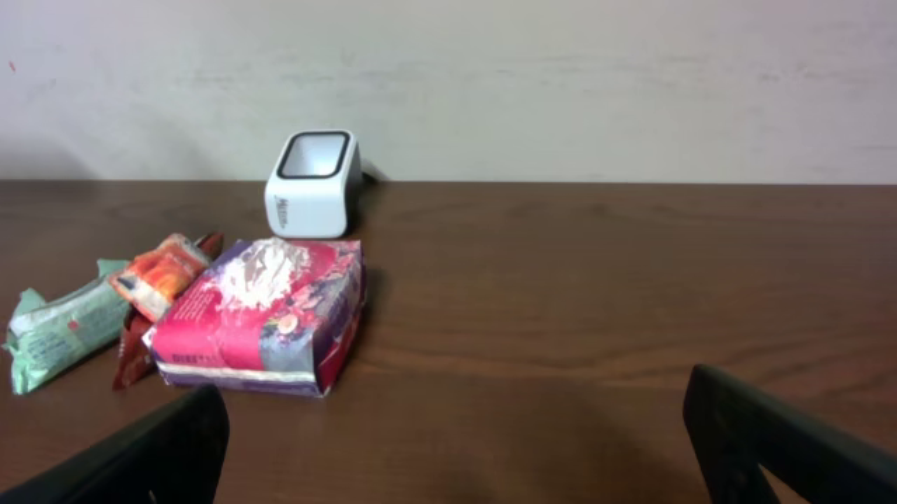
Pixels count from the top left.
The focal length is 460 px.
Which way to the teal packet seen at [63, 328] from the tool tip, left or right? left
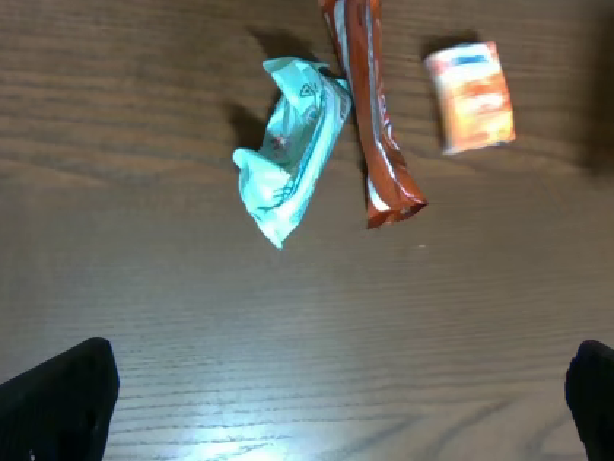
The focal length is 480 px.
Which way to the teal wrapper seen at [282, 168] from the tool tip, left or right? left
